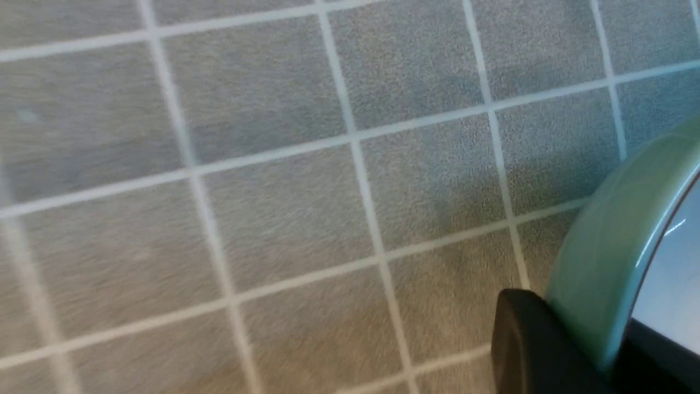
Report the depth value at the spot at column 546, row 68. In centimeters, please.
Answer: 16.0 centimeters
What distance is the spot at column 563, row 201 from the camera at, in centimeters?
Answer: 16.4 centimeters
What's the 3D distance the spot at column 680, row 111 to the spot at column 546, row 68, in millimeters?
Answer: 58 millimeters
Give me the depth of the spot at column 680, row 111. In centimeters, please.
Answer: 17.6 centimeters
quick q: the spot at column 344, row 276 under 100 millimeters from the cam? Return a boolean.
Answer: false
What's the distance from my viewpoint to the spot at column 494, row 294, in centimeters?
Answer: 15.9 centimeters
